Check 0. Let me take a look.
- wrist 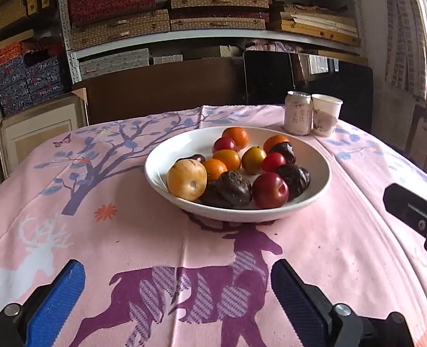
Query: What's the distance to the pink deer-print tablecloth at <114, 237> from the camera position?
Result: ~226 mm
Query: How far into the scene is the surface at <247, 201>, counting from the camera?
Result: ~231 mm
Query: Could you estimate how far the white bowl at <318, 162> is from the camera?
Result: ~310 mm
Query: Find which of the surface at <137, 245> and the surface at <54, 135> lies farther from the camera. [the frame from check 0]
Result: The surface at <54, 135>
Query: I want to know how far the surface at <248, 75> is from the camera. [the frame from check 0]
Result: ~1121 mm
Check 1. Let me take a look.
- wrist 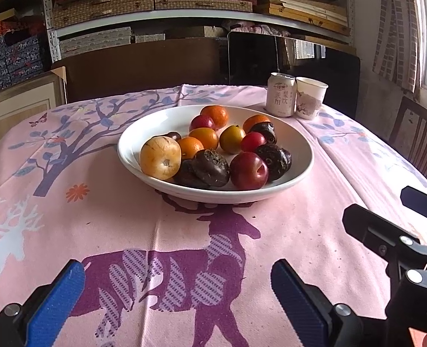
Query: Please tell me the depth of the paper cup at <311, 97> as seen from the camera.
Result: ~441 mm
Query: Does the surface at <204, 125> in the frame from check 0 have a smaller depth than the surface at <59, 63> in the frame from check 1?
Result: Yes
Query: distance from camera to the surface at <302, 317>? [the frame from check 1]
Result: ~74 mm
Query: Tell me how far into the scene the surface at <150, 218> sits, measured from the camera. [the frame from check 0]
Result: ~251 mm
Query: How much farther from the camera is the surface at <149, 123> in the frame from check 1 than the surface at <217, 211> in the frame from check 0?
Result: 136 mm
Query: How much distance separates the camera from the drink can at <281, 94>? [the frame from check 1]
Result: ~449 mm
